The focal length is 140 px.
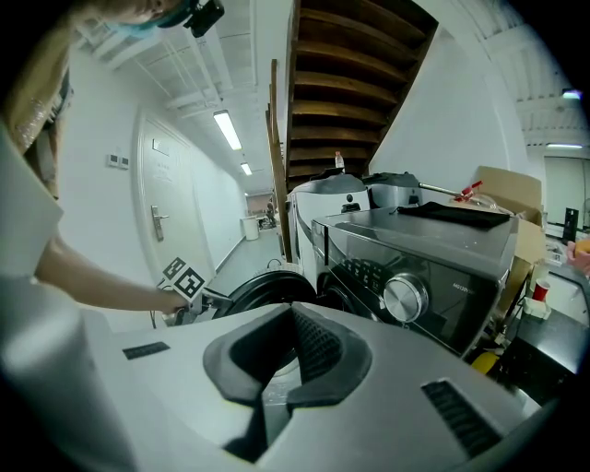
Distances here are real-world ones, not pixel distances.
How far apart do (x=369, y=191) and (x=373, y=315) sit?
4.248ft

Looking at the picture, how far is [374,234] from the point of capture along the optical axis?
24.3 cm

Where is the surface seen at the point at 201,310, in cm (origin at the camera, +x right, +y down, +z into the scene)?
(-21.4, 18.0, 26.7)

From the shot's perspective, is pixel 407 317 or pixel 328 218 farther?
pixel 328 218

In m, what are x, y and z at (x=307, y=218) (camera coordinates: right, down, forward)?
(0.102, -0.108, 0.959)

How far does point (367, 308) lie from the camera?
0.778 ft

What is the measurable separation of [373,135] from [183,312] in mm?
2252

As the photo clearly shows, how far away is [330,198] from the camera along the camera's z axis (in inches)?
33.45

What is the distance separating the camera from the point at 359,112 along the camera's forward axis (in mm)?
1122

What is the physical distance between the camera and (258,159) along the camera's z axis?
3.960m

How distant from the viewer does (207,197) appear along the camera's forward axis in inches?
89.79

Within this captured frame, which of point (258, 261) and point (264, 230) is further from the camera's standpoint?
point (264, 230)

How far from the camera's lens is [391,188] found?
103.4 centimetres

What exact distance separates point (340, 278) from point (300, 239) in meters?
0.736

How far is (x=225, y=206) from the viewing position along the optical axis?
3.195m

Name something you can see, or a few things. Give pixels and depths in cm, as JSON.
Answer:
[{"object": "silver knob", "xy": [404, 298], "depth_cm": 13.9}]

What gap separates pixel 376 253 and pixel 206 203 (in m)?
2.654

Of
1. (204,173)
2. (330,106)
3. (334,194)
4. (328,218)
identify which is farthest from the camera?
(204,173)
